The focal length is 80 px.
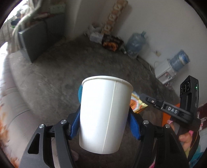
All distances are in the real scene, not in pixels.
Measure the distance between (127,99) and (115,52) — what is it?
1.08 m

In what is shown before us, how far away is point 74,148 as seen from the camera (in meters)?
0.42

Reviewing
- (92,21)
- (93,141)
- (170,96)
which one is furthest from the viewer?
(170,96)

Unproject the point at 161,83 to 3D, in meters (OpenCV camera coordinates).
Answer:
(1.046, -0.076, 1.176)

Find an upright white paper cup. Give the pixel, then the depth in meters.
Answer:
(104, 113), 0.075 meters

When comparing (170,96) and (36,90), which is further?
(170,96)

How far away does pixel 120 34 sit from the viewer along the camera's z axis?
1061 millimetres

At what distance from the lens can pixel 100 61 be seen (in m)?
0.85

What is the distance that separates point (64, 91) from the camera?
1.906 ft

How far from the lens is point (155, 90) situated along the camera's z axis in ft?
3.30

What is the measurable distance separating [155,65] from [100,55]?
3.510 ft

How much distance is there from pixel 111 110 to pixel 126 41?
137.1 cm

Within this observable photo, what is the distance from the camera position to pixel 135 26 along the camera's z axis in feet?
2.84

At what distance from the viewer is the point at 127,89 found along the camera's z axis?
89 millimetres

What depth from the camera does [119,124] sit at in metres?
0.08

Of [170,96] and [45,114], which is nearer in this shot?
[45,114]

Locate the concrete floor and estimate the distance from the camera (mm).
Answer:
(51,80), 573 mm

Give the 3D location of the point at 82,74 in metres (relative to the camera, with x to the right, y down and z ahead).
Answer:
(-0.190, -0.123, 0.703)

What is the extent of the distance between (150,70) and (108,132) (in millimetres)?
1405
